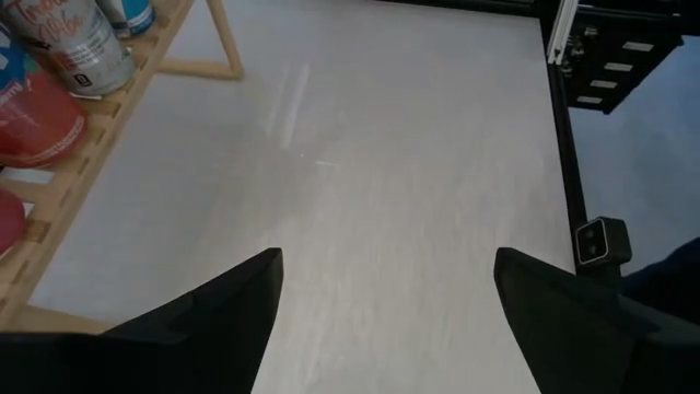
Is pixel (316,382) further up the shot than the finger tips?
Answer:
Nope.
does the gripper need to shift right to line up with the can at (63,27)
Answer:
nope
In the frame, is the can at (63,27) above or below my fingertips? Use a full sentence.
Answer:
The can at (63,27) appears above the fingertips in the frame.
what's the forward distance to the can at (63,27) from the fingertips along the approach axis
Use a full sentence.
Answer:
The remaining forward travel before the fingers are even with the can at (63,27) is 16.4 cm.
